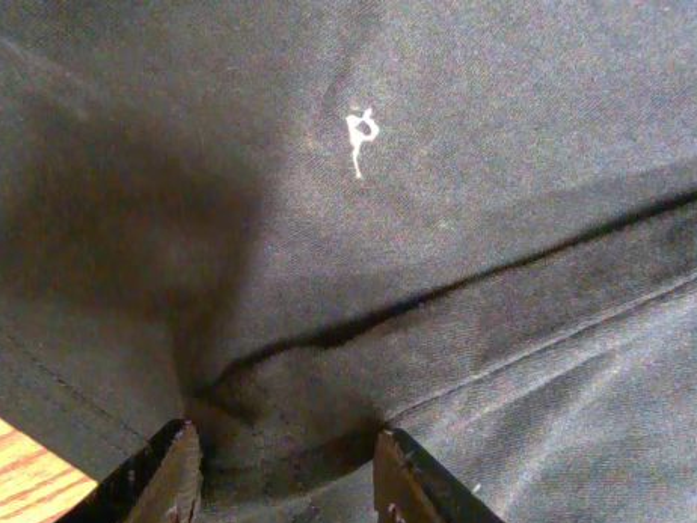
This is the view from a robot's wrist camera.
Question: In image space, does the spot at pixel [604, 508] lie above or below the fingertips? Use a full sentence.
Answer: The spot at pixel [604, 508] appears below the fingertips in the camera image.

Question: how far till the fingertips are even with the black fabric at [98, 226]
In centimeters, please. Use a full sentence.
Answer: The remaining forward travel before the fingers are even with the black fabric at [98, 226] is 3.4 cm.

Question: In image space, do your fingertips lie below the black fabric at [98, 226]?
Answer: Yes.

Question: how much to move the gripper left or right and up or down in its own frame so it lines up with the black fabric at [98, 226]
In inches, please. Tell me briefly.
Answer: Move the gripper 1.7 in left and 1.3 in up.

